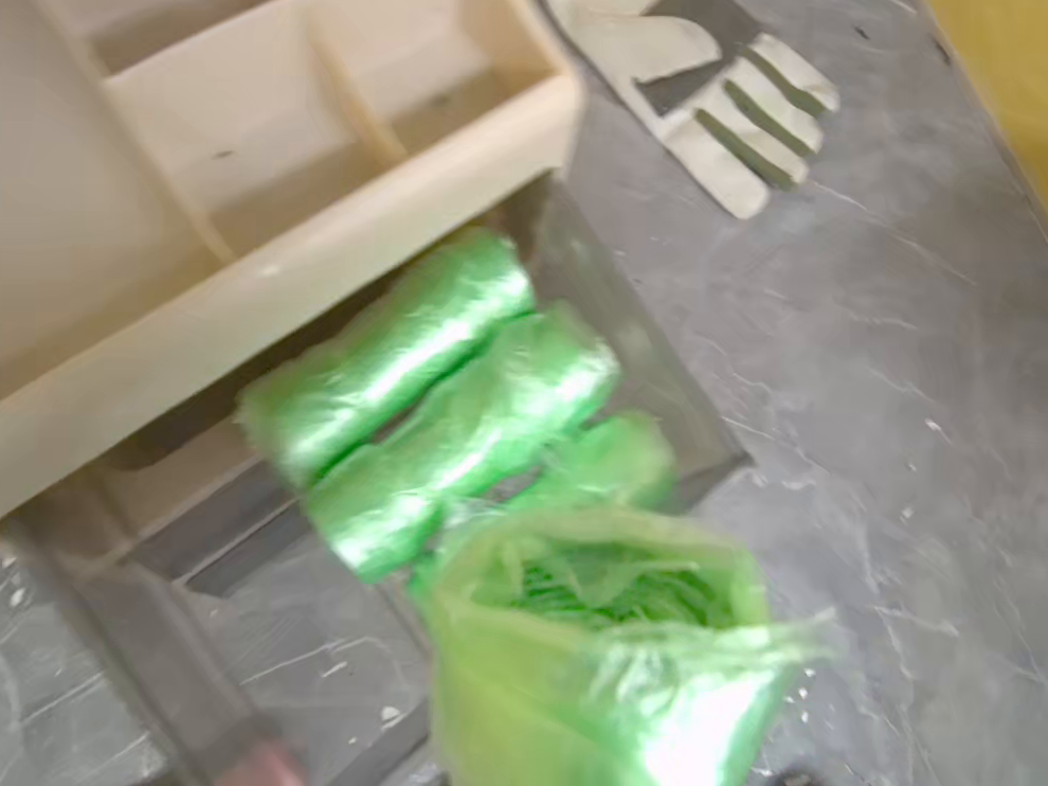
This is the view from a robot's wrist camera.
camera range to the green roll near <320, 405> (millimeters): 229
the green roll near <320, 405> width estimate (millimeters): 32
true length of the green roll near <320, 405> (millimeters): 108
